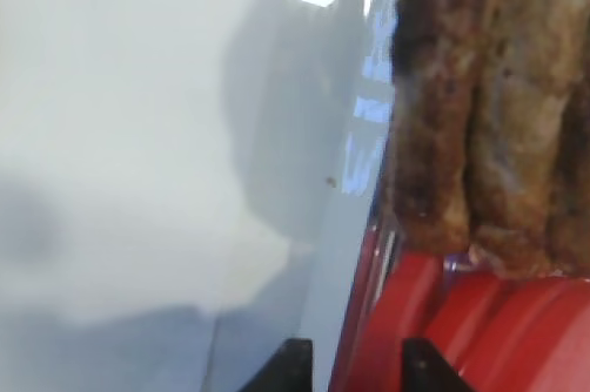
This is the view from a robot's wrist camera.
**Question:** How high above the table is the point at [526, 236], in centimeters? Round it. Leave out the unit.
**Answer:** 6

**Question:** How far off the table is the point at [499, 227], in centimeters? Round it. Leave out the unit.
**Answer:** 6

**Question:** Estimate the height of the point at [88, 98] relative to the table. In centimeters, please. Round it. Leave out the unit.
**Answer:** 0

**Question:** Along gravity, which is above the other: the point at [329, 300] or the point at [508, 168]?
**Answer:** point at [508, 168]

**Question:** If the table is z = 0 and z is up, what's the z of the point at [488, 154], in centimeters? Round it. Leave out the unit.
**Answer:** 7

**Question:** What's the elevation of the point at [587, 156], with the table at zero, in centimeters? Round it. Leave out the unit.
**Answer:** 7

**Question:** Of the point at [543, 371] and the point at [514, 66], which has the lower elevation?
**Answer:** point at [543, 371]

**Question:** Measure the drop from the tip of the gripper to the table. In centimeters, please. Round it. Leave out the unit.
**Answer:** 6

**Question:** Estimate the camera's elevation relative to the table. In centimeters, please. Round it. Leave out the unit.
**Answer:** 17

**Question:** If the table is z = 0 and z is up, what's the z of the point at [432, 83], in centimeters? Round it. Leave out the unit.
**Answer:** 8

